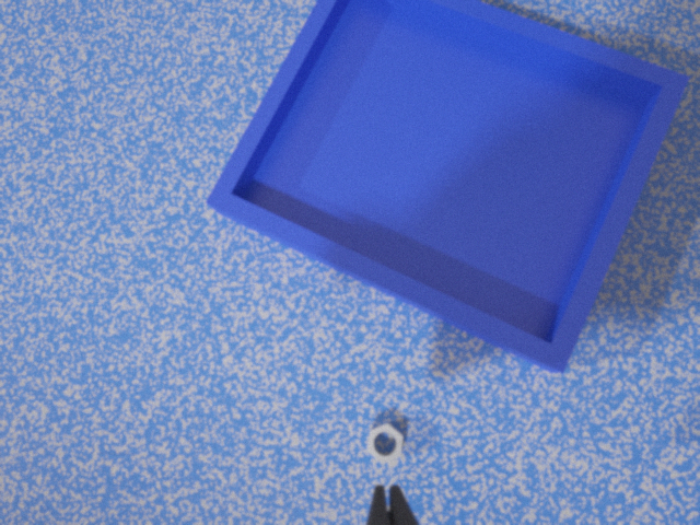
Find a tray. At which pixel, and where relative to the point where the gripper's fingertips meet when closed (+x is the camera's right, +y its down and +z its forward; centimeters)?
[454,162], offset (2.5, -8.6, 5.3)

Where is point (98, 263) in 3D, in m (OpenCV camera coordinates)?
(-0.084, 0.000, 0.174)

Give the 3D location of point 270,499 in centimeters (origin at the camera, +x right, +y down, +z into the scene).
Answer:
(-2.3, 7.0, 15.4)

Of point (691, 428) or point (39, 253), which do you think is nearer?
point (691, 428)

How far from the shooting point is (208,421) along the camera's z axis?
160 mm

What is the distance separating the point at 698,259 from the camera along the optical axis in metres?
0.156

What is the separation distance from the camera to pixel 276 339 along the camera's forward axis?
163mm

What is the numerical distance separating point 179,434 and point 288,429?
3.4cm

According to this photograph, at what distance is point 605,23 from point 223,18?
0.432ft

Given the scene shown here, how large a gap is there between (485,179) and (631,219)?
4.6 cm

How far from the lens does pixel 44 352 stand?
17.0cm

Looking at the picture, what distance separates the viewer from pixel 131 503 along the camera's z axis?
0.517 ft

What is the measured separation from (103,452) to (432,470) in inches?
3.98

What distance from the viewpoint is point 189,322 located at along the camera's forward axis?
6.57 inches

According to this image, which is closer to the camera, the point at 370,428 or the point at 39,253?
the point at 370,428

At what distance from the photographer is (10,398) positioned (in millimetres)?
168

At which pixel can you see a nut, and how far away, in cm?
[378, 454], 14.9 cm

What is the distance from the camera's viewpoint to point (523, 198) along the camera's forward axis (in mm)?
161
